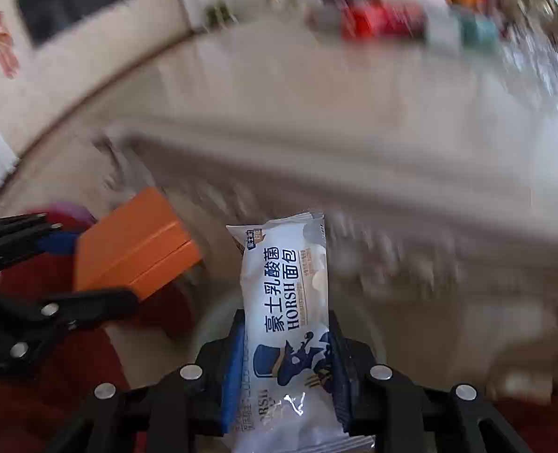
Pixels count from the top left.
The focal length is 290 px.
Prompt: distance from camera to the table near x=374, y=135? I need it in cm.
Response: 16.6 cm.

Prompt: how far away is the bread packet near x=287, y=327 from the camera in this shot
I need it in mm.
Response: 107 mm.

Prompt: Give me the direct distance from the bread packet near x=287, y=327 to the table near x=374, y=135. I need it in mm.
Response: 126 mm.

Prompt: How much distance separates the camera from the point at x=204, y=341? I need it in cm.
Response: 36.2 cm.

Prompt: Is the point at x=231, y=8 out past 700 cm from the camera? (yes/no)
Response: No.

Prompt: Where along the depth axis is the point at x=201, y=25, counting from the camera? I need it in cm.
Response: 291.0 cm.

